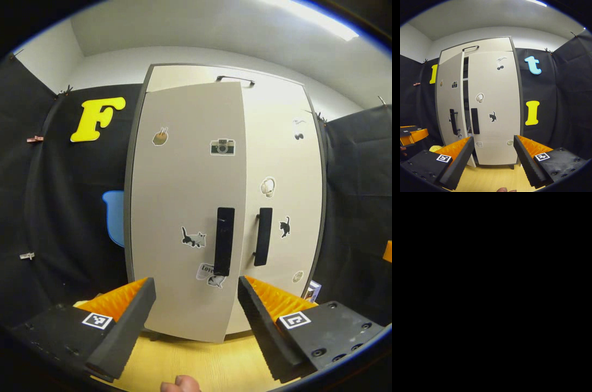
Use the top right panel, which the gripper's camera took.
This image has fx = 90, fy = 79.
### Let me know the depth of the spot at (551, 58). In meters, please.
0.930

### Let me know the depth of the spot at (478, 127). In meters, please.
0.415

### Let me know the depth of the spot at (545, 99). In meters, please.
0.927

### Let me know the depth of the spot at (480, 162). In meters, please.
0.421

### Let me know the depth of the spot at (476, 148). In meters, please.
0.425

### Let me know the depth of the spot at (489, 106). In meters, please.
0.428

